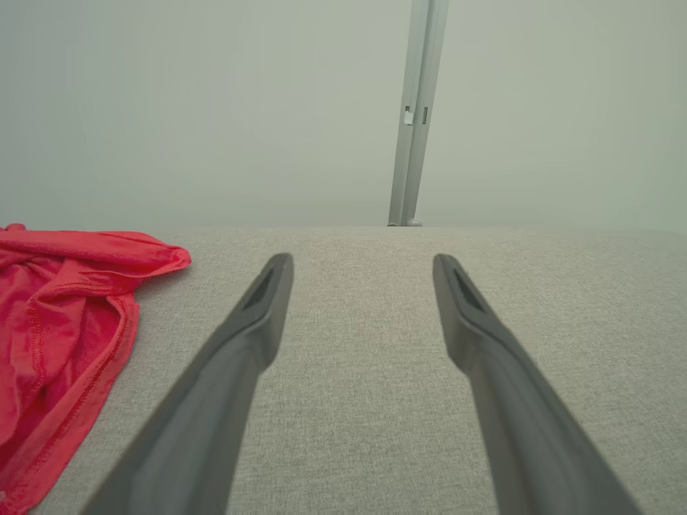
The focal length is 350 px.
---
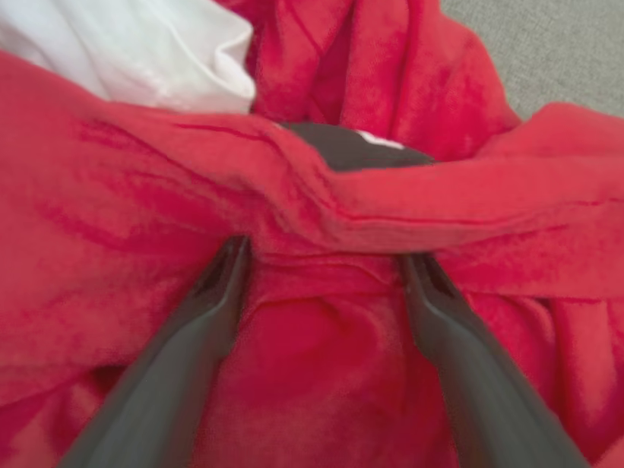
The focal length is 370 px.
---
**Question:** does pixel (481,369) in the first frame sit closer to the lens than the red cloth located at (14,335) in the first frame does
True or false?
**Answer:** true

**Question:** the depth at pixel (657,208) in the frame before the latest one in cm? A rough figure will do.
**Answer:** 89 cm

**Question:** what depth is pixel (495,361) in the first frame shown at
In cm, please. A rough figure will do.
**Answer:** 7 cm

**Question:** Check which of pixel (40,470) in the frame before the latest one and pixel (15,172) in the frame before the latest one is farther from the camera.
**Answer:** pixel (15,172) in the frame before the latest one

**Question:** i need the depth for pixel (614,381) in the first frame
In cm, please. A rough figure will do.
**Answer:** 26 cm

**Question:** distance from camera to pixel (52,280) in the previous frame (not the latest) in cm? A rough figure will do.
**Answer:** 26 cm

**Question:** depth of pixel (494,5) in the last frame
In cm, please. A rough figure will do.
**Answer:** 16 cm

